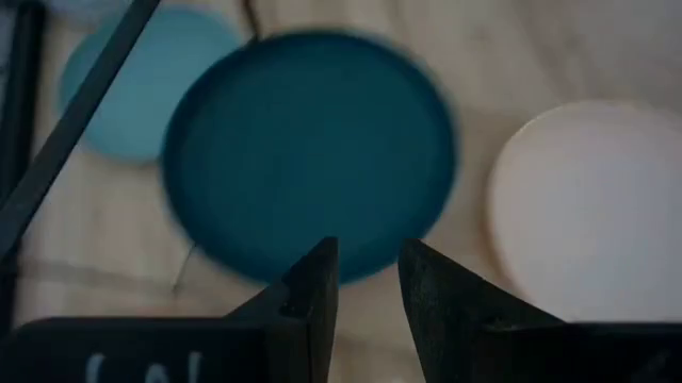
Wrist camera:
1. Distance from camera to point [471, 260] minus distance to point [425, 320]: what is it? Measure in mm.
Approx. 166 mm
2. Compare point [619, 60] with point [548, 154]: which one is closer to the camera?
Point [548, 154]
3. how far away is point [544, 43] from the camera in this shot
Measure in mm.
Approx. 377 mm
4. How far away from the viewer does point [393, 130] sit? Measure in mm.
Approx. 261 mm
